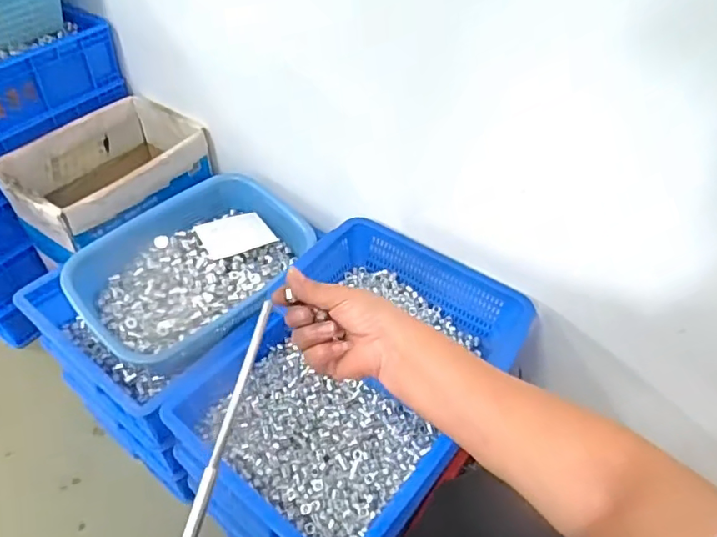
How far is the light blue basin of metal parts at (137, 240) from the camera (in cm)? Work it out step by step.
Edges: (97, 338), (274, 194)
Real size ≈ 35.7 cm
Size in pixels = √((274 − 97)² + (338 − 194)²) = 228 px
Focal length ≈ 530 px
Distance = focal length × real size / size in pixels = 530 × 35.7 / 228 = 83.0 cm
